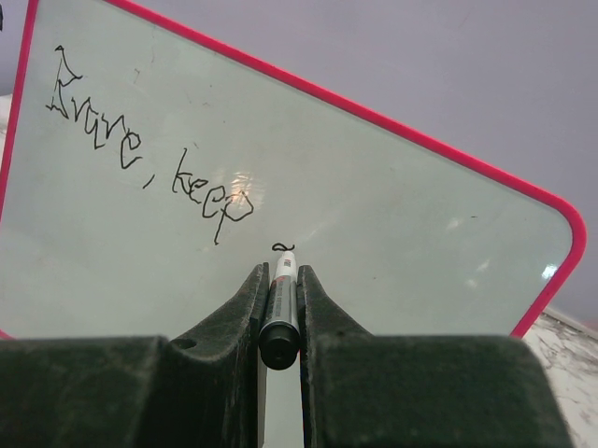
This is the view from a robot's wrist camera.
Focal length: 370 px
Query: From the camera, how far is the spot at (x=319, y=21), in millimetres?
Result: roughly 530 mm
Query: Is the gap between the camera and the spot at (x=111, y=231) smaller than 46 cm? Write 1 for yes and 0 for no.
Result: 1
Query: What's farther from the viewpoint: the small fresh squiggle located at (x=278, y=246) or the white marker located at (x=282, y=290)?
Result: the small fresh squiggle
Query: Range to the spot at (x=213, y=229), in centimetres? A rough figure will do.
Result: roughly 23 cm
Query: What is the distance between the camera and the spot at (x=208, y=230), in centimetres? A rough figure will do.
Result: roughly 23 cm
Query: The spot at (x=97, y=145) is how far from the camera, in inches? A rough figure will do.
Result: roughly 9 in
